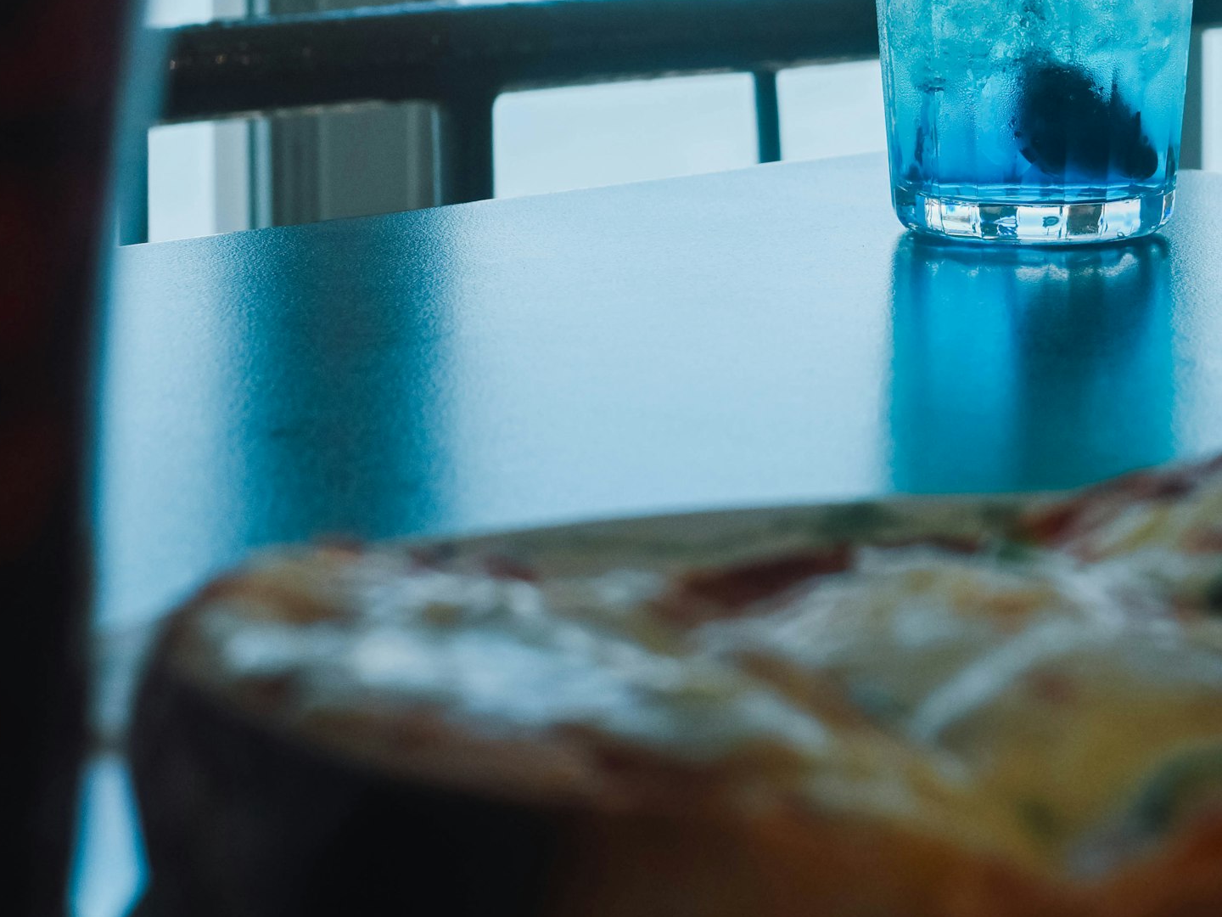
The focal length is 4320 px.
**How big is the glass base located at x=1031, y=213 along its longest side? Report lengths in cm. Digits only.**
6.0

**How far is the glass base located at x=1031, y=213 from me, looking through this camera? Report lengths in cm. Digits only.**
96.0

